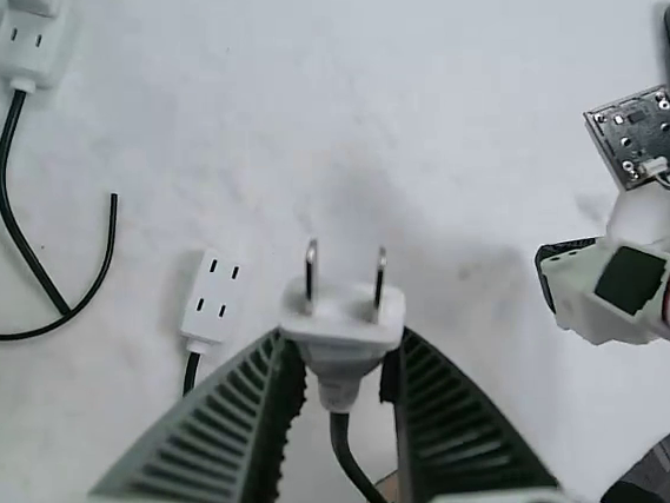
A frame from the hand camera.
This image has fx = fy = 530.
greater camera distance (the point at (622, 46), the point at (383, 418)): The point at (622, 46).
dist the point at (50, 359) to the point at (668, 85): 46.0 cm.
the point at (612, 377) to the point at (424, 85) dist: 23.6 cm.
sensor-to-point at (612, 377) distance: 35.7 cm.
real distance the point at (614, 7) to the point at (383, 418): 35.2 cm.
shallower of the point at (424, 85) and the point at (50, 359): The point at (50, 359).
